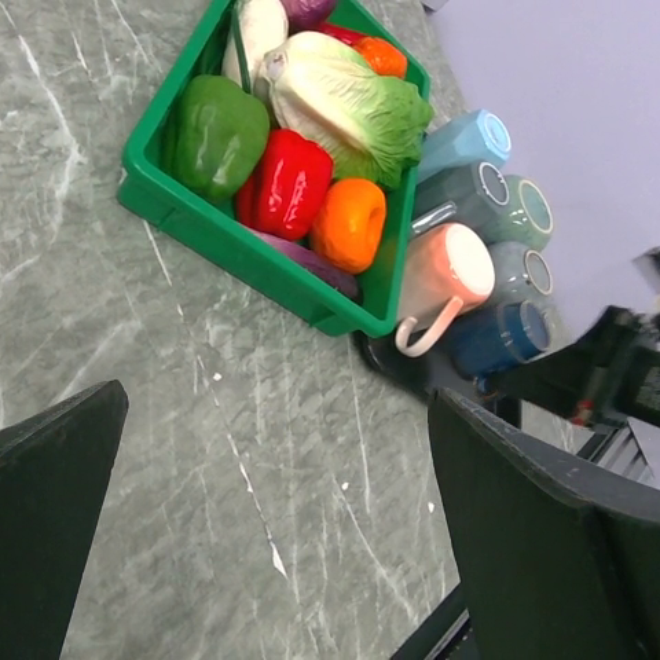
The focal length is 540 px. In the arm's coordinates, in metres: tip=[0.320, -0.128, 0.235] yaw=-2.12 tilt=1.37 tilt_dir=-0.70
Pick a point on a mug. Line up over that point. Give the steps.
Mug: at (448, 267)
Going straight down, the gripper lands at: (59, 493)
Offset right in the image: about 0.269 m
Offset up in the image: about 0.212 m
Image right, in the arm's axes = (cos(yaw), sin(yaw)) = (cos(-2.12), sin(-2.12)) = (-0.522, -0.853)
Image up, in the arm's axes = (-sin(yaw), cos(yaw)) = (0.853, -0.522)
Move = offset right * image right + offset up * image up = 0.269 * (-0.522, -0.853) + 0.212 * (0.853, -0.522) = (0.040, -0.340) m
New position = tip + move = (0.320, -0.128) + (0.040, -0.340) = (0.360, -0.468) m
Length of the move = sqrt(0.040^2 + (-0.340)^2) = 0.342 m
Already lined up (within 0.02 m)? 0.342 >= 0.02, so no
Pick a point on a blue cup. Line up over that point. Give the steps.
Blue cup: at (491, 340)
Going straight down, the gripper lands at: (59, 493)
Offset right in the image: about 0.328 m
Offset up in the image: about 0.159 m
Image right, in the arm's axes = (cos(yaw), sin(yaw)) = (cos(-2.12), sin(-2.12)) = (-0.522, -0.853)
Image up, in the arm's axes = (-sin(yaw), cos(yaw)) = (0.853, -0.522)
Move = offset right * image right + offset up * image up = 0.328 * (-0.522, -0.853) + 0.159 * (0.853, -0.522) = (-0.036, -0.363) m
New position = tip + move = (0.320, -0.128) + (-0.036, -0.363) = (0.284, -0.491) m
Length of the move = sqrt((-0.036)^2 + (-0.363)^2) = 0.365 m
Already lined up (within 0.02 m)? 0.365 >= 0.02, so no
